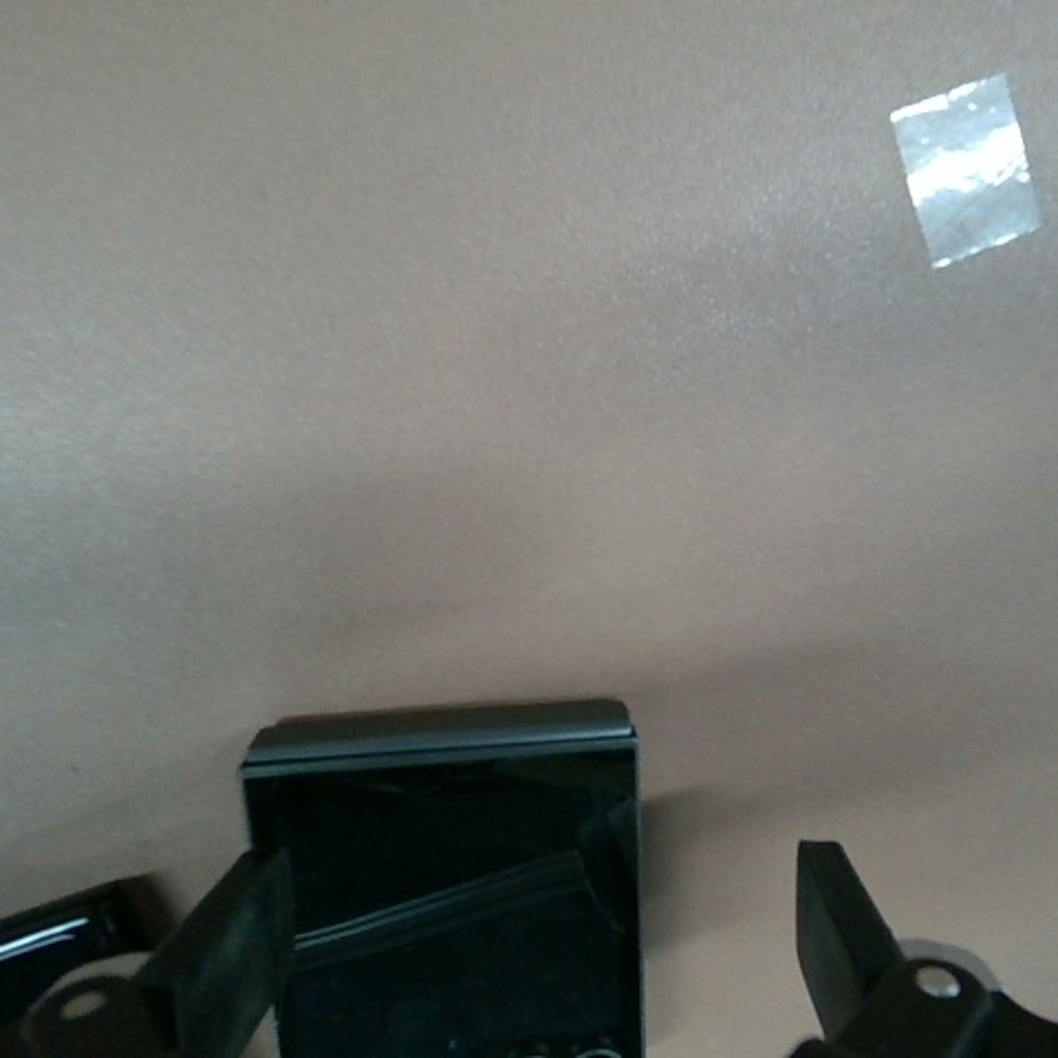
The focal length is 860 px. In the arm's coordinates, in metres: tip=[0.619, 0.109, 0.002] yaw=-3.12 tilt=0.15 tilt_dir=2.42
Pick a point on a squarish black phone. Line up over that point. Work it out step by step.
Squarish black phone: at (446, 871)
Going straight down, the gripper lands at: (548, 861)
Gap right in the image ≈ -0.019 m
Gap up in the image ≈ 0.001 m
Image right, in the arm's axes = (cos(yaw), sin(yaw)) = (cos(-3.12), sin(-3.12)) = (-1.000, -0.022)
Image up, in the arm's axes = (-sin(yaw), cos(yaw)) = (0.022, -1.000)
Move = gap right · image right + gap up · image up = -0.019 · (-1.000, -0.022) + 0.001 · (0.022, -1.000) = (0.019, -0.001) m
New position = tip + move = (0.619, 0.109) + (0.019, -0.001) = (0.638, 0.108) m
Length of the move = √(0.019² + (-0.001)²) = 0.019 m
Lined up before moving (within 0.02 m)? 0.019 < 0.02, so yes
